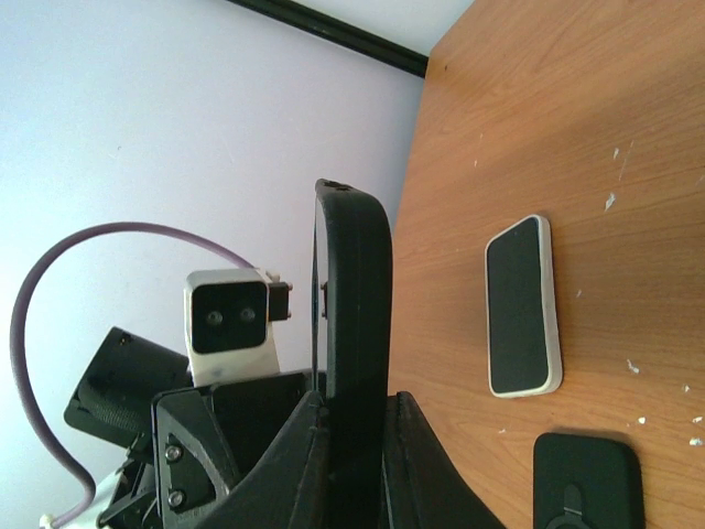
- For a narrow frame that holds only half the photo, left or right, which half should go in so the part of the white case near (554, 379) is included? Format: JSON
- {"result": "right"}
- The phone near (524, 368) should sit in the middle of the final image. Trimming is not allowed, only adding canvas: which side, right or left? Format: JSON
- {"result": "right"}
